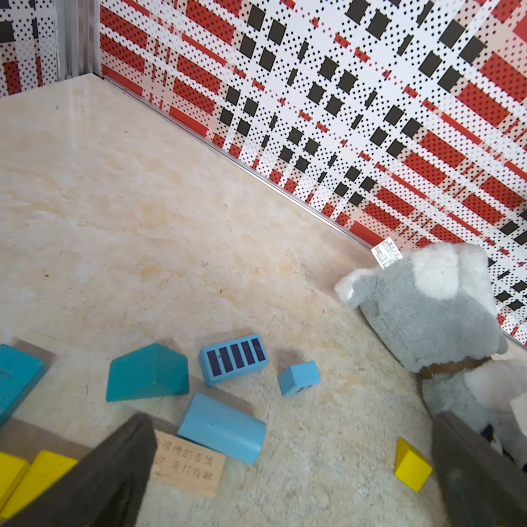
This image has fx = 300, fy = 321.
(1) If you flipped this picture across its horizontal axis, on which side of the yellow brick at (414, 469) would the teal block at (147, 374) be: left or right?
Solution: Left
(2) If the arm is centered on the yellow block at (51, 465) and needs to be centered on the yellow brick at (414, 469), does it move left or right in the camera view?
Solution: Right
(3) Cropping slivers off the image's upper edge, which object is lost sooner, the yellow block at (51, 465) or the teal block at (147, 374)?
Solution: The teal block
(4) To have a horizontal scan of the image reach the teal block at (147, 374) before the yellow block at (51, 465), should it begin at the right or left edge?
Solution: Right
